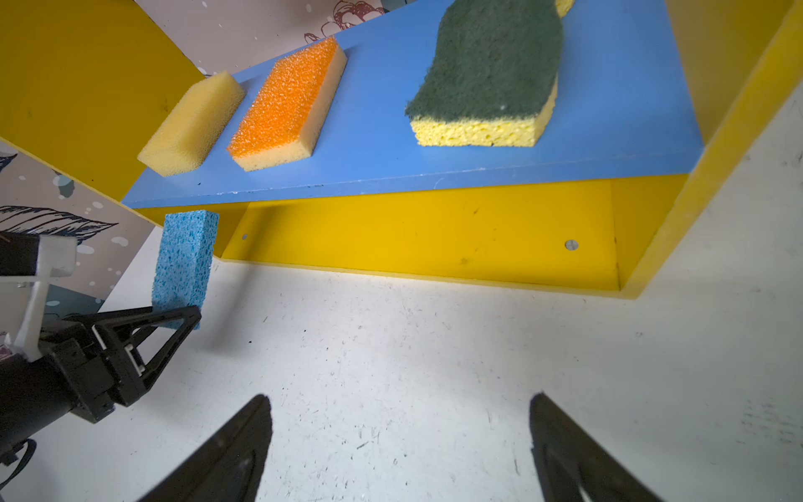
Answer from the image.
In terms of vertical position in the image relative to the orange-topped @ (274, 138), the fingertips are further down.
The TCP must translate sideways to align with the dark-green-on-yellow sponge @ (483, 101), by 3.8 cm right.
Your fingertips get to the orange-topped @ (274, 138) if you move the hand 9.2 cm left, 6.3 cm up and 15.2 cm forward.
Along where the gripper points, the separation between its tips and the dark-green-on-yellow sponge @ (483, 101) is 8.4 cm.
